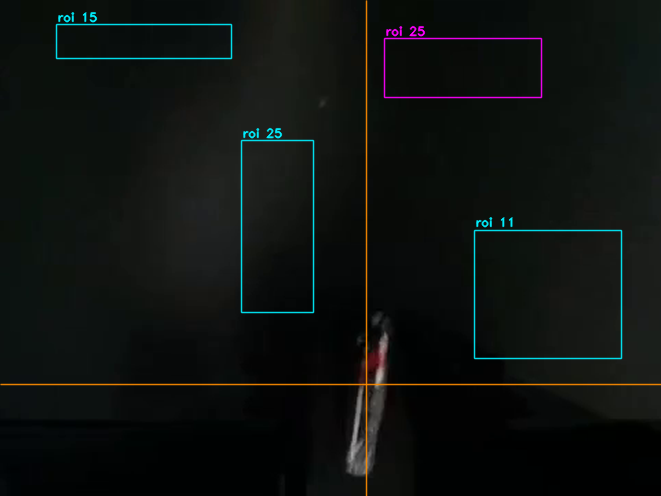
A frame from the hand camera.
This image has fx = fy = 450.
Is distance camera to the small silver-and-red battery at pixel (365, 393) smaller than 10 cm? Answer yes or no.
No
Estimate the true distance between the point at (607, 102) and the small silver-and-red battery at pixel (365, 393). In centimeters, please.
12.3 cm
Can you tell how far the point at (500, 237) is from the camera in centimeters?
14.3 cm
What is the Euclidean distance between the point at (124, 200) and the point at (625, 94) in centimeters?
16.5 cm
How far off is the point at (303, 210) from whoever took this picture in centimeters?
13.9 cm
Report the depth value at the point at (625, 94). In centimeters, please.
15.1 cm
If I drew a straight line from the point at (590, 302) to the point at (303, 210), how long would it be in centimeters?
9.5 cm
